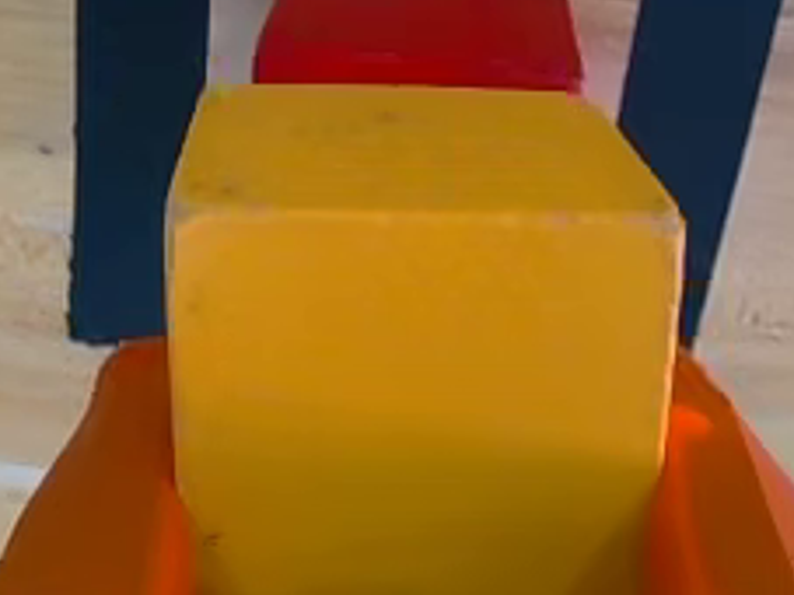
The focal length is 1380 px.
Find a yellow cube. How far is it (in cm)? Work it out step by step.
Location: (424, 278)
Edges: (173, 362), (669, 362)
Apparent size = 669 - 173 = 496 px
Actual size ~ 4.2 cm
Distance from the camera = focal length * actual size / apparent size = 1380 * 4.2 / 496 = 11.7 cm
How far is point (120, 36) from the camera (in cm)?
20.5
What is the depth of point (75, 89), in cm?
21.0
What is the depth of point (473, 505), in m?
0.121
